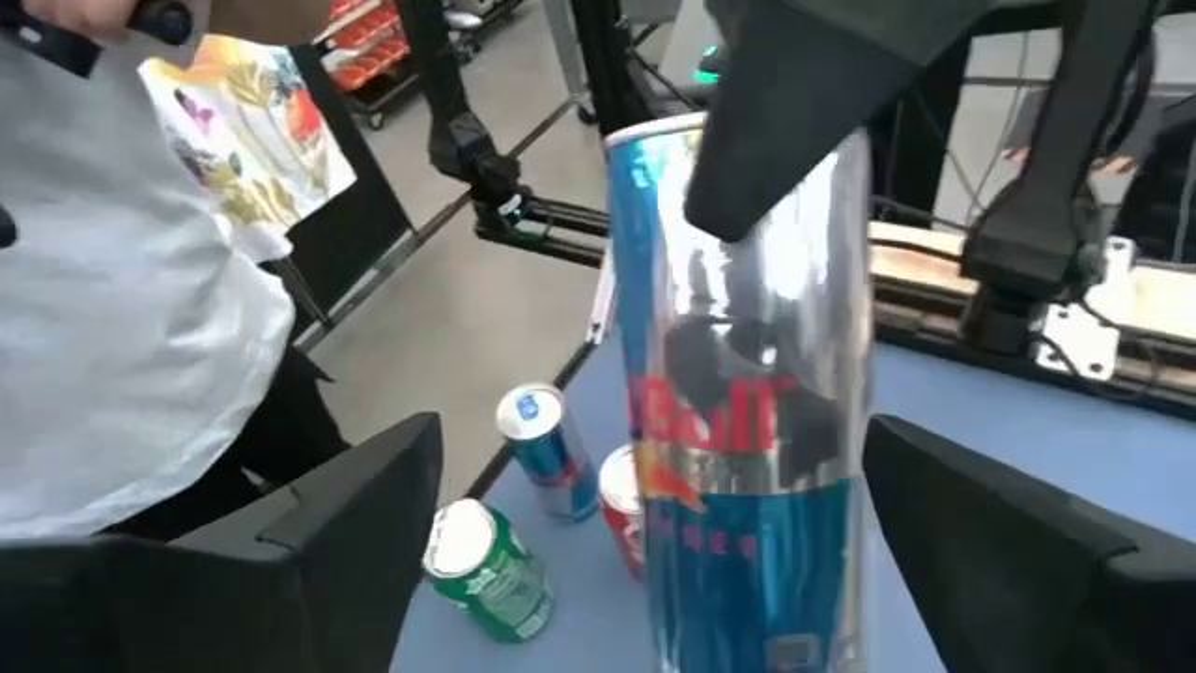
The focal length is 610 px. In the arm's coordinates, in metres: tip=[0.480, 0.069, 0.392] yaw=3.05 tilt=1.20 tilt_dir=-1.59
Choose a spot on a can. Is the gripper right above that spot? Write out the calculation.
Can: pixel (750, 391)
Where the gripper would land: (675, 513)
Offset right in the picture: about 0.017 m
Offset up in the picture: about 0.012 m
Picture right, in the arm's axes = (cos(yaw), sin(yaw)) = (cos(3.05), sin(3.05)) = (-0.996, 0.091)
Picture up, in the arm's axes = (-sin(yaw), cos(yaw)) = (-0.091, -0.996)
Move = offset right * picture right + offset up * picture up = 0.017 * (-0.996, 0.091) + 0.012 * (-0.091, -0.996) = (-0.018, -0.010) m
New position = tip + move = (0.480, 0.069) + (-0.018, -0.010) = (0.462, 0.059) m
Length of the move = sqrt((-0.018)^2 + (-0.010)^2) = 0.021 m
Lined up (within 0.02 m)? 0.021 >= 0.02, so no
